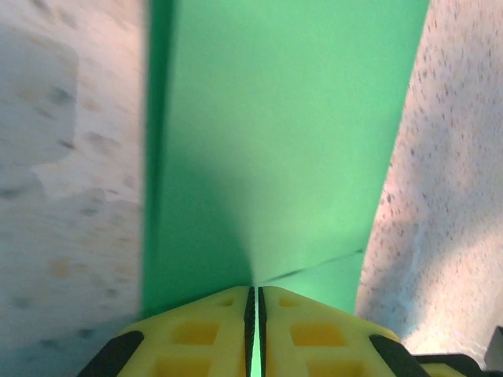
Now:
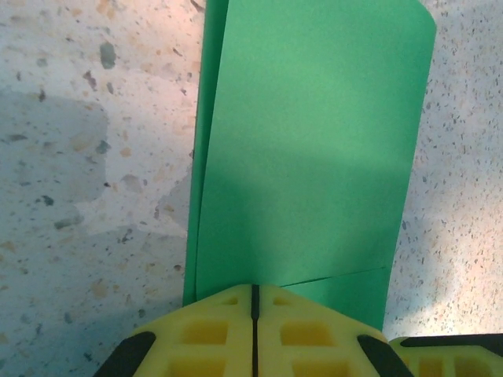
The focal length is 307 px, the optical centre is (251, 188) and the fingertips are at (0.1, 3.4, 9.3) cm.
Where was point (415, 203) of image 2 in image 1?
[400, 176]
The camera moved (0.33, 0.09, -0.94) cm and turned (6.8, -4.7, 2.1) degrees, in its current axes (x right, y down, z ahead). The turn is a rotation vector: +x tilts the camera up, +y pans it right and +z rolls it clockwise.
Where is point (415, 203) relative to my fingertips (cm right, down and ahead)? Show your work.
Same point in image 1: (400, 176)
Lens distortion: small
Corrected for the turn = (400, 176) rotated by (-6.8, 4.7, -2.1) degrees = (433, 207)
Parallax in x = 433 - 415 = 18 px
Pixels from centre = 433 - 251 = 182 px
Depth = (focal length × move right - pixels from centre × move ahead) / parallax = (307 × 0.33 - 182 × (-0.94)) / 18 = (101.31 - (-171.08)) / 18 = 272.39 / 18 = 15.1 cm
Right of the camera = (x - centre x) × depth / focal length = (415 - 251) × 15.1 / 307 = 8.1 cm
Down from the camera = (y - centre y) × depth / focal length = (203 - 188) × 15.1 / 307 = 0.7 cm
From the fingertips = (right, down, depth) - fingertips = (8.1, 0.7, 15.1) - (0.1, 3.4, 9.3) = (8.0, -2.7, 5.8) cm
Between the fingers? no
